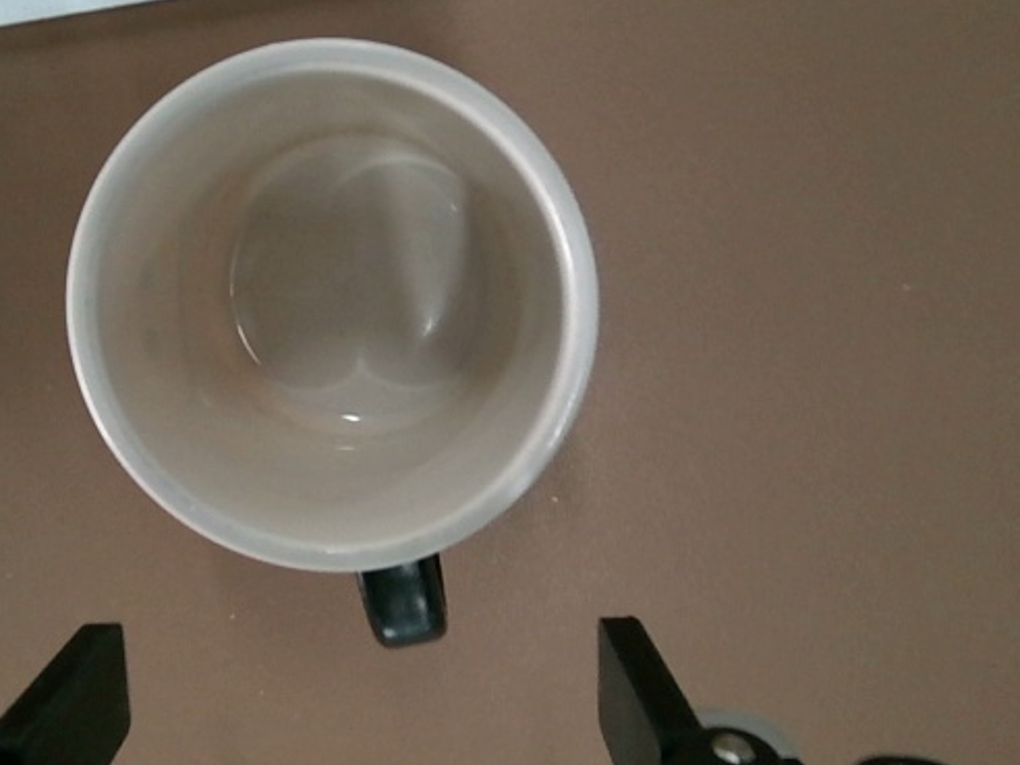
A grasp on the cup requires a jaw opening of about 0.09 meters.
